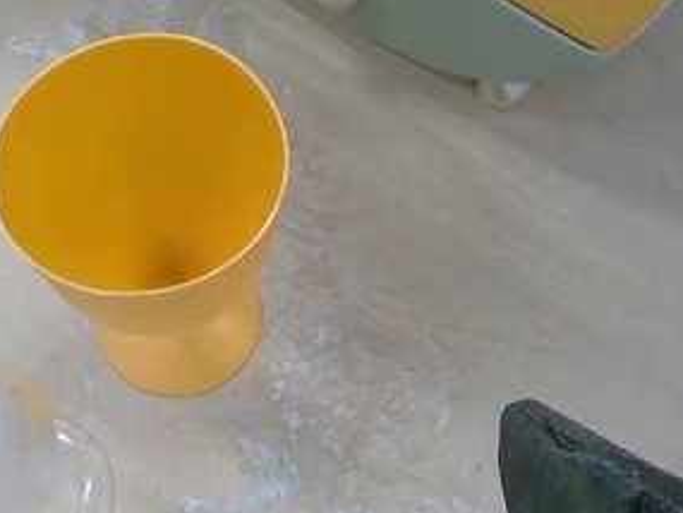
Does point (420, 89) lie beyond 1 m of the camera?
nope
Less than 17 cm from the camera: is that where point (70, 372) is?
nope
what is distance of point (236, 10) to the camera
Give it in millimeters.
473 mm
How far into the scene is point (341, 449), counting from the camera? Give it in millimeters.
407 mm
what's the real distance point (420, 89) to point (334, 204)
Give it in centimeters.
7.4 cm
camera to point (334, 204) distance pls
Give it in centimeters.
44.4 cm
